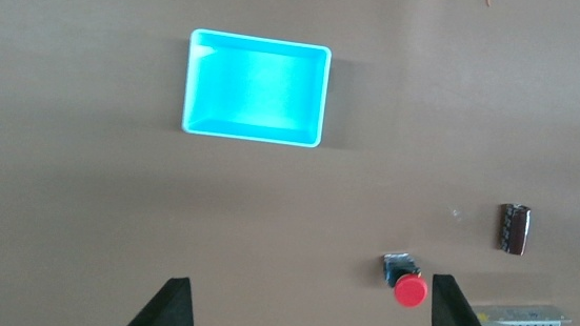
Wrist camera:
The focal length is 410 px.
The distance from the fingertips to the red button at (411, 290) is 33 centimetres.
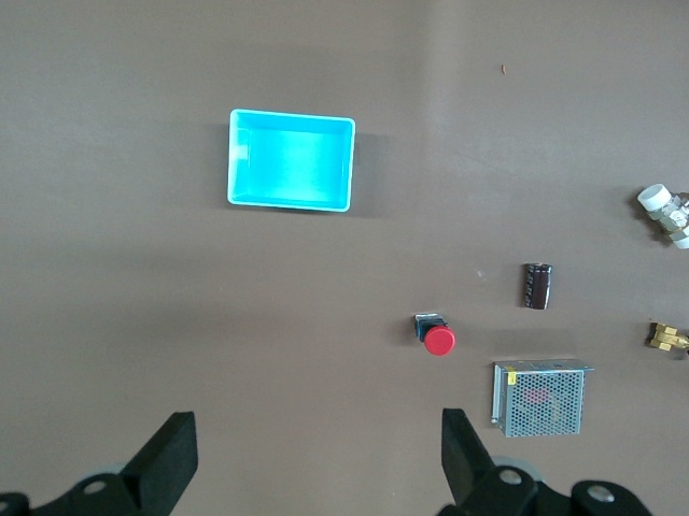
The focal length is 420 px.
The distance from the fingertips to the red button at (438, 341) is 38 centimetres.
